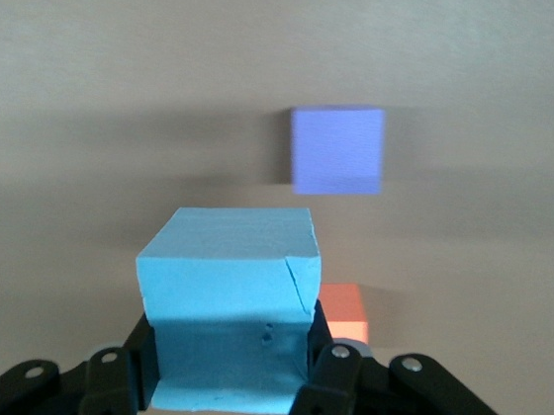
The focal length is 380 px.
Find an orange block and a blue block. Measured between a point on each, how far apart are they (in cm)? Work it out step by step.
Orange block: at (340, 298), depth ~ 33.4 cm
Blue block: at (229, 277), depth ~ 11.9 cm
Gap in the image plane ~ 10.9 cm
Depth gap = 33.4 - 11.9 = 21.5 cm
Straight-line distance = sqrt(gap in the image plane**2 + depth gap**2) = sqrt(10.9**2 + 21.5**2) = 24.1 cm
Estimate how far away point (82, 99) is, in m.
0.332
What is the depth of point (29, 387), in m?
0.098
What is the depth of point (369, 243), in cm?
34.2
